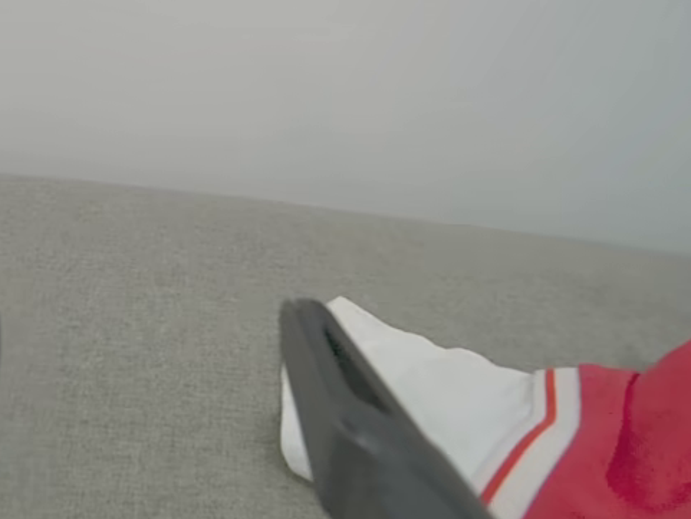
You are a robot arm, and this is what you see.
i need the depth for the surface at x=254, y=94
595 mm
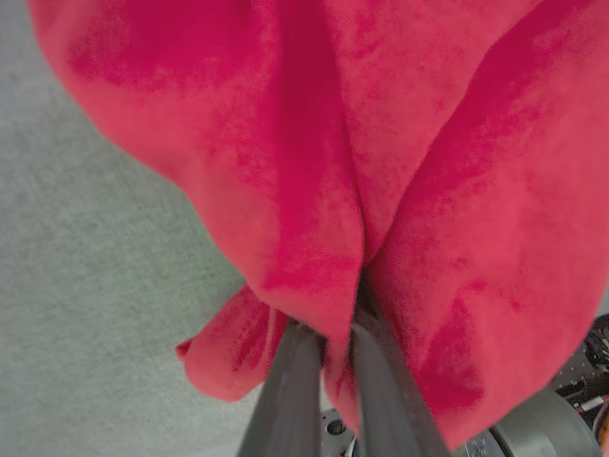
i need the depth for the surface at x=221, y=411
165 mm
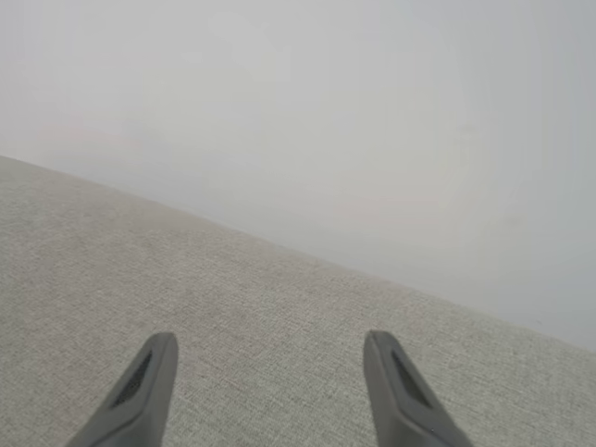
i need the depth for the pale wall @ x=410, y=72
375 mm
